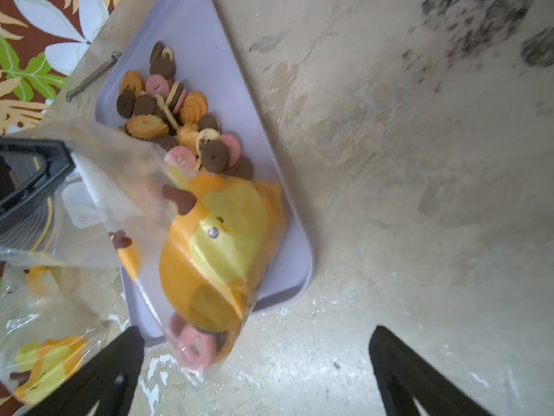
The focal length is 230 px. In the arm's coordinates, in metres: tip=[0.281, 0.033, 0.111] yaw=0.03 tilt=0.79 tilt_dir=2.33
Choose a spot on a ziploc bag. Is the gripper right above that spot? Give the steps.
Ziploc bag: at (195, 227)
Spot straight below the gripper: (331, 290)
Gap right in the picture: about -0.053 m
Gap up in the picture: about 0.044 m
Picture right, in the arm's axes = (cos(yaw), sin(yaw)) = (cos(0.03), sin(0.03)) = (1.000, 0.030)
Picture up, in the arm's axes = (-sin(yaw), cos(yaw)) = (-0.030, 1.000)
Move = gap right * picture right + gap up * picture up = -0.053 * (1.000, 0.030) + 0.044 * (-0.030, 1.000) = (-0.054, 0.042) m
New position = tip + move = (0.281, 0.033) + (-0.054, 0.042) = (0.227, 0.075) m
Distance to move = sqrt((-0.054)^2 + 0.042^2) = 0.068 m
Lined up (within 0.02 m)? 0.068 >= 0.02, so no
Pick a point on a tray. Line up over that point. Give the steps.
Tray: at (184, 23)
Spot straight below the gripper: (331, 290)
Gap right in the picture: about -0.169 m
Gap up in the picture: about 0.279 m
Picture right, in the arm's axes = (cos(yaw), sin(yaw)) = (cos(0.03), sin(0.03)) = (1.000, 0.030)
Picture up, in the arm's axes = (-sin(yaw), cos(yaw)) = (-0.030, 1.000)
Move = gap right * picture right + gap up * picture up = -0.169 * (1.000, 0.030) + 0.279 * (-0.030, 1.000) = (-0.177, 0.274) m
New position = tip + move = (0.281, 0.033) + (-0.177, 0.274) = (0.104, 0.307) m
Distance to move = sqrt((-0.177)^2 + 0.274^2) = 0.326 m
Lined up before moving (within 0.02 m)? 0.326 >= 0.02, so no
